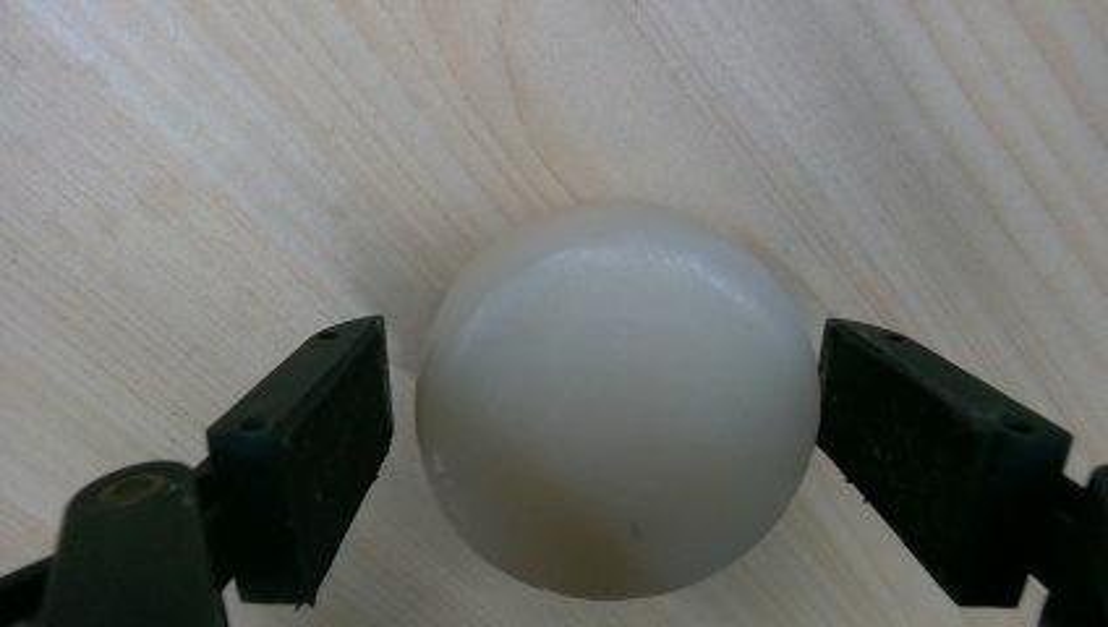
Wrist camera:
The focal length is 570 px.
Ignore everything else; how wide is the rounded white soap bar near column 618, row 390 (mm)? Use a full sentence.
The width across the rounded white soap bar near column 618, row 390 works out to 58 mm.
What's the depth to the rounded white soap bar near column 618, row 390 (mm)? Use a full sentence.
The range from the camera to the rounded white soap bar near column 618, row 390 is 77 mm.
